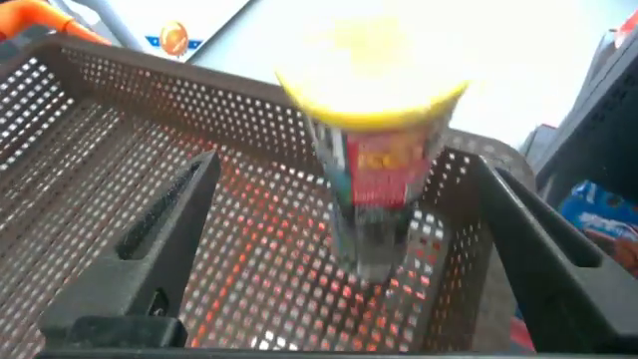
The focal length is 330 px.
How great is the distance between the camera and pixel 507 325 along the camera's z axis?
0.18m
